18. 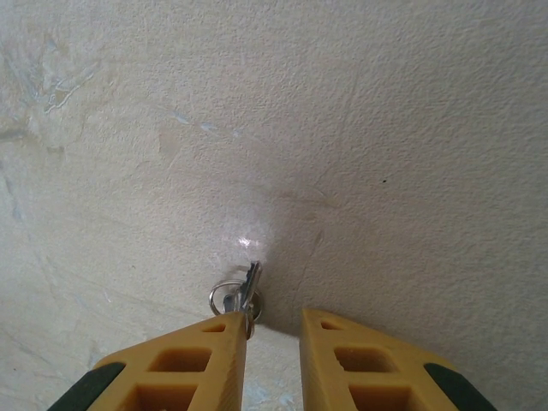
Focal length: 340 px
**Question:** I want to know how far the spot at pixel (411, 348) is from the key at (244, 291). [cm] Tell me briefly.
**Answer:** Somewhere around 4.5 cm.

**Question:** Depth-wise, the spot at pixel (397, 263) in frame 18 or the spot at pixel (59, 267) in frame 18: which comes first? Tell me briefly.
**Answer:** The nearer one is the spot at pixel (397, 263) in frame 18.

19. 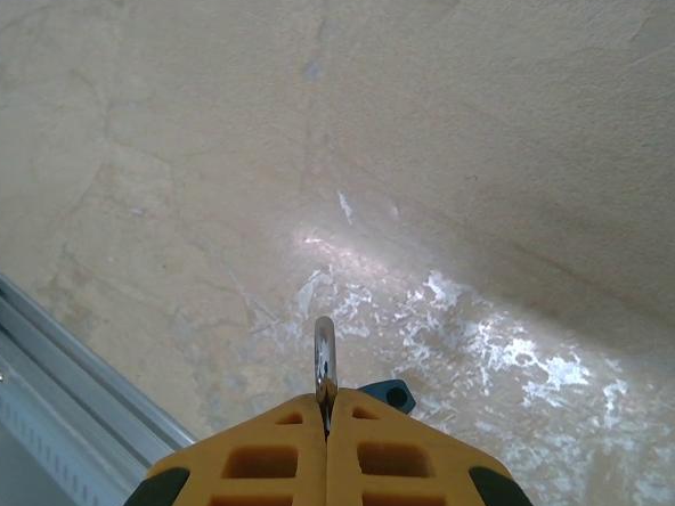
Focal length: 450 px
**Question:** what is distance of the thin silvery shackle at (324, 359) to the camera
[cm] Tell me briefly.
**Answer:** That's 9.5 cm.

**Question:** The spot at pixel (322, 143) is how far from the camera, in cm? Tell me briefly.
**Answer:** Its depth is about 14.8 cm.

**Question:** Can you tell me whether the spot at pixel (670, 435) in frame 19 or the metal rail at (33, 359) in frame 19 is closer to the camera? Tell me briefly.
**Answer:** The spot at pixel (670, 435) in frame 19 is nearer the lens.

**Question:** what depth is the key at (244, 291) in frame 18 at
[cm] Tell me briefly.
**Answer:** Somewhere near 9.5 cm.

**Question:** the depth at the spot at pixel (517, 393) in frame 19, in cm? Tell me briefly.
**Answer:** Depth: 13.2 cm.

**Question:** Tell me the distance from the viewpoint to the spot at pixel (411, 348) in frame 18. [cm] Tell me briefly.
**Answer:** About 7.0 cm.

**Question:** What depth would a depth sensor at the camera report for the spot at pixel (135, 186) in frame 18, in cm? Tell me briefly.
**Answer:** Looks like 10.3 cm.

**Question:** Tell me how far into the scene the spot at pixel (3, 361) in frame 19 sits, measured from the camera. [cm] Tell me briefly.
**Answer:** 31.8 cm from the camera.

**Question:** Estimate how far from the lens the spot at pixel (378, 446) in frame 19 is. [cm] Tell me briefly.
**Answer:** 7.3 cm or so.

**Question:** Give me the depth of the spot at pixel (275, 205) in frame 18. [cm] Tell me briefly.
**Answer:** 8.5 cm, roughly.

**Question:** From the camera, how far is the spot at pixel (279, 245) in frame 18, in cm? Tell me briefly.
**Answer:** 8.8 cm.

